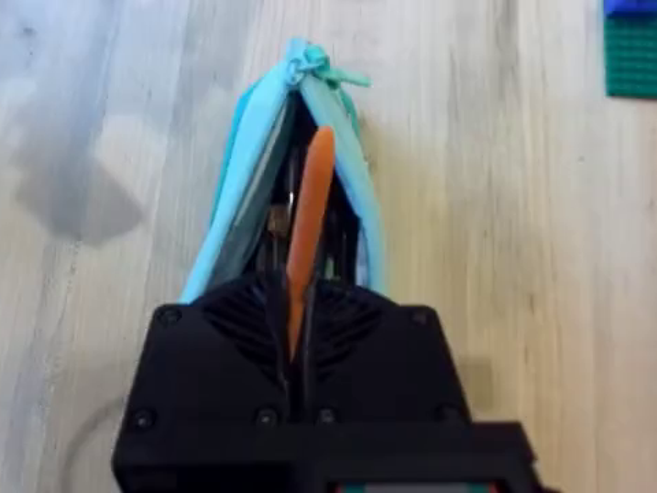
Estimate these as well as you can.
(1) depth of the point at (624, 22)
Round it.
Solution: around 35 cm
(2) Which of these two is further from the camera: the point at (385, 37), the point at (326, 321)?
Solution: the point at (385, 37)
(3) Checking: how far is the point at (93, 111) from my camera right now? Round it.
Solution: around 32 cm
